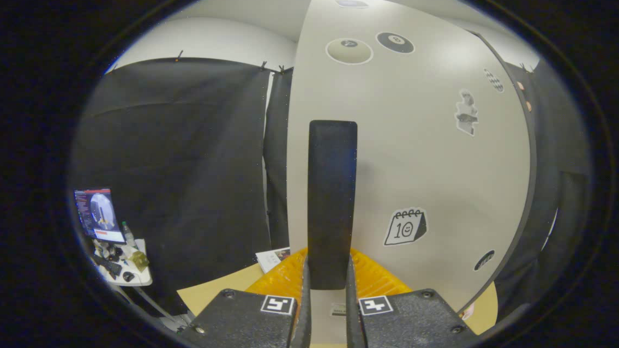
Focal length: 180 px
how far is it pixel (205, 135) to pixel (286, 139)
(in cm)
53.6 centimeters
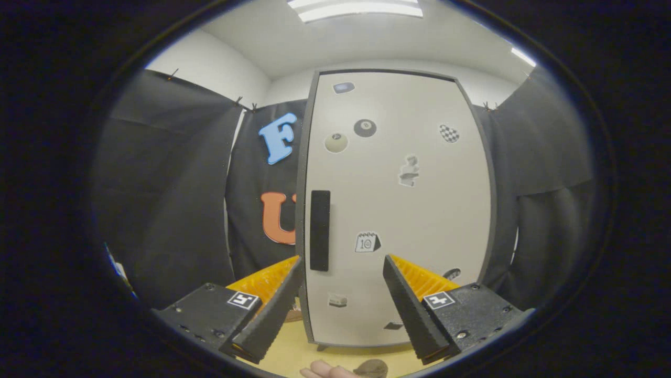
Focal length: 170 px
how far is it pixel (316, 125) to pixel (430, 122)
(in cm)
25.0 centimeters
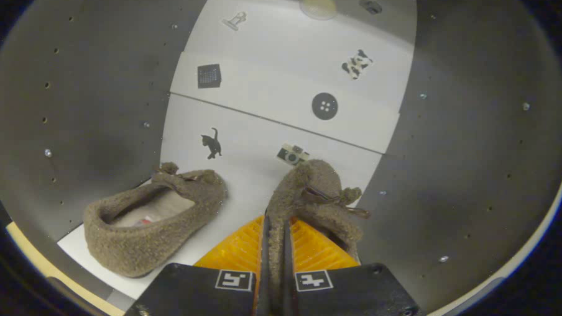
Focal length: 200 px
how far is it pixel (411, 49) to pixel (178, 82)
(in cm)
36.2 centimeters
